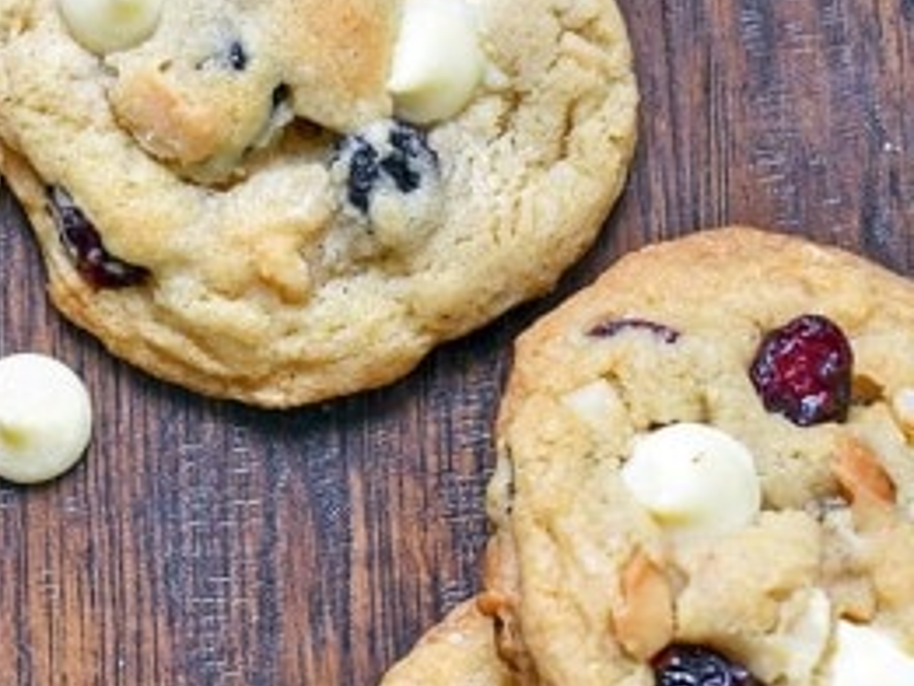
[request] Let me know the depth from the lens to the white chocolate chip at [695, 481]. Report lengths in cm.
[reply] about 37.7 centimeters
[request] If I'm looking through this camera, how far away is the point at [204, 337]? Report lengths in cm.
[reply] about 39.3 centimeters
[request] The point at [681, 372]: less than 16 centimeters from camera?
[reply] no
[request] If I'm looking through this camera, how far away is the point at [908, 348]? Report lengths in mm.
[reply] about 387 millimeters
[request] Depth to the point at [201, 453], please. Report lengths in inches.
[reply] about 15.6 inches
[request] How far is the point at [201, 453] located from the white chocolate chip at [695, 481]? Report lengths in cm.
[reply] about 4.7 centimeters
